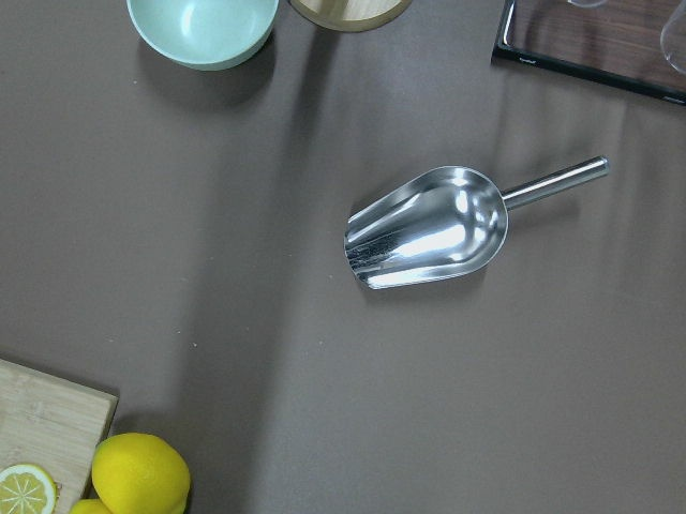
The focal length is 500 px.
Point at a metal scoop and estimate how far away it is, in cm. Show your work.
Location: (436, 229)
Edge pixels: (456, 167), (497, 250)
Size in pixels = √((497 - 456)² + (250 - 167)²) = 93 px
True size ≈ 8.2 cm
Depth = focal length · true size / size in pixels = 500 · 8.2 / 93 = 44.1 cm
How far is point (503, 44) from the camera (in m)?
0.479
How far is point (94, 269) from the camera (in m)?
0.471
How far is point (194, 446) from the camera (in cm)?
46.0
